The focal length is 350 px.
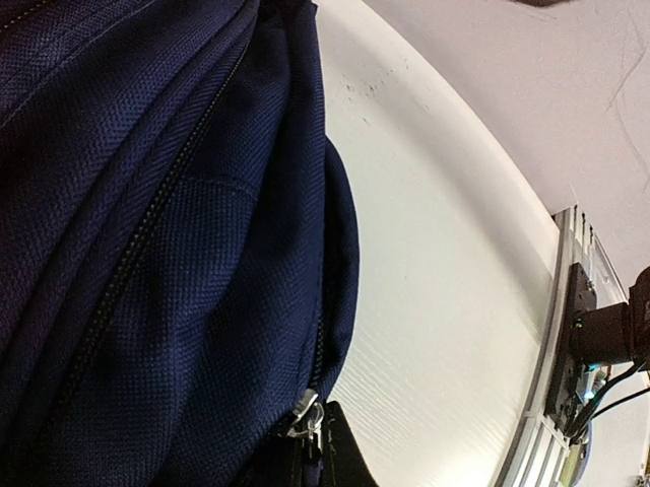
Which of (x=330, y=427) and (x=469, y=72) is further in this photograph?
(x=469, y=72)

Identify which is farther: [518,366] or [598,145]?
[598,145]

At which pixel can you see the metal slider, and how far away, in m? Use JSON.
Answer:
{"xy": [306, 414], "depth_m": 0.082}

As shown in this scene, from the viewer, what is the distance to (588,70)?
0.267m

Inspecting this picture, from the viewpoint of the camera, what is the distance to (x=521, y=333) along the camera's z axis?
10.60 inches

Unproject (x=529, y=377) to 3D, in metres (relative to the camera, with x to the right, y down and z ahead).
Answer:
(0.195, 0.129, 0.257)

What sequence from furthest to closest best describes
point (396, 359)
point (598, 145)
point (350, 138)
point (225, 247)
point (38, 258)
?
point (598, 145) → point (350, 138) → point (396, 359) → point (225, 247) → point (38, 258)

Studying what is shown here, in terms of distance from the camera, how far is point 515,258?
0.300 m

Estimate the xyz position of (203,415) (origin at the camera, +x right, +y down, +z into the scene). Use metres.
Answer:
(-0.030, 0.048, 0.082)

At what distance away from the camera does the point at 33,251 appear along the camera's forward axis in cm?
6.9

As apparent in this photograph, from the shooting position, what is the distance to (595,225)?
383mm

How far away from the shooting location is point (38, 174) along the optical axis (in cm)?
7.2

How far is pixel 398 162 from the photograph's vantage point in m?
0.262

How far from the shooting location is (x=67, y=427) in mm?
70

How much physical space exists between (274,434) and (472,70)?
16.60 inches

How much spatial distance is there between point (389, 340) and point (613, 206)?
400mm

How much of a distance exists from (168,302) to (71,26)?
0.102 m

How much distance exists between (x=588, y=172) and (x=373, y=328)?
1.222 feet
